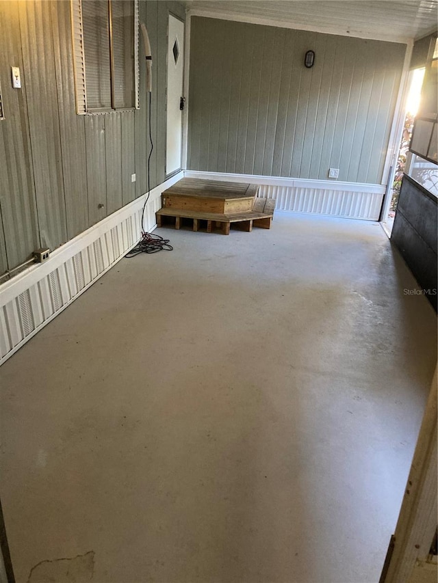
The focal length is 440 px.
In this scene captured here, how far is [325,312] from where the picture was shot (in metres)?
3.66

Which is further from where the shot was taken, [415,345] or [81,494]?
[415,345]

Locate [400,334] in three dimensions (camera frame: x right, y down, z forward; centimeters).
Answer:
(141, 33, 339)

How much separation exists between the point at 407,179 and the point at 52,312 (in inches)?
173

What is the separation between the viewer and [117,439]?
215cm

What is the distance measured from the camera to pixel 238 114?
21.1 ft

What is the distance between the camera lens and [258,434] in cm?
226

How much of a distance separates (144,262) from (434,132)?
315 cm

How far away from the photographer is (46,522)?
5.62 feet

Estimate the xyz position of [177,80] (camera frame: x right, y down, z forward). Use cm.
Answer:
(-57, -288, 597)

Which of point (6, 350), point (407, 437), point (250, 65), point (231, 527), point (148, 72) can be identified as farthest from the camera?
point (250, 65)

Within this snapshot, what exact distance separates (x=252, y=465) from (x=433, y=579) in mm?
1228

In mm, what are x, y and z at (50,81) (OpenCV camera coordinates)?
(-1121, -1397, 2906)

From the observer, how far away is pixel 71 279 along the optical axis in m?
3.48

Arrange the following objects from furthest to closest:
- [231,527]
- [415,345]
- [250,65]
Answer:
1. [250,65]
2. [415,345]
3. [231,527]

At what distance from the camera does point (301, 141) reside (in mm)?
6477

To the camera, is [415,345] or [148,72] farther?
[148,72]

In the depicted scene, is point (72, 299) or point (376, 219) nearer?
point (72, 299)

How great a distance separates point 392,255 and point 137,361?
3.68 metres

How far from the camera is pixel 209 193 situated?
5.73 metres

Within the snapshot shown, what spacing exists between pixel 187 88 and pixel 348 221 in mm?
3086

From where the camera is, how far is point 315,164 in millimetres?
6566

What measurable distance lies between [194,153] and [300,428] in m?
5.30
